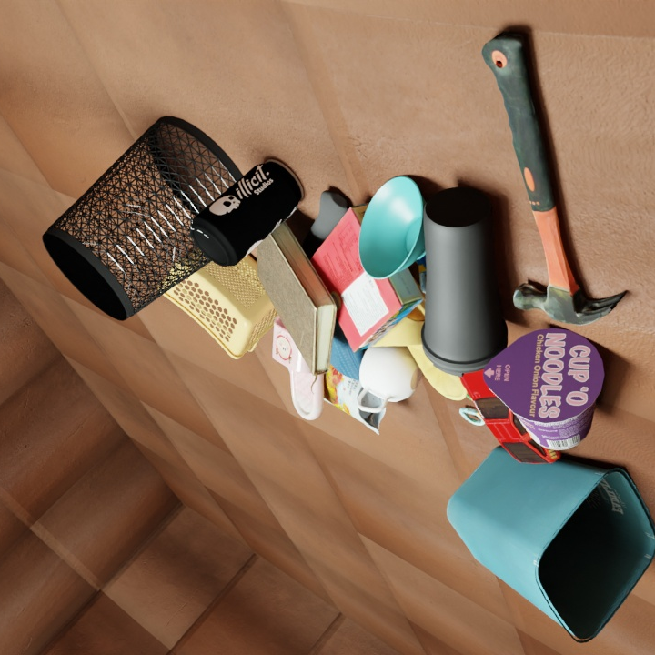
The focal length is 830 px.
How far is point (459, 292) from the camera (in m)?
0.900
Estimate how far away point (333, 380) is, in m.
1.385
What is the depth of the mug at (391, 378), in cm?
122.8
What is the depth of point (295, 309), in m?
1.170
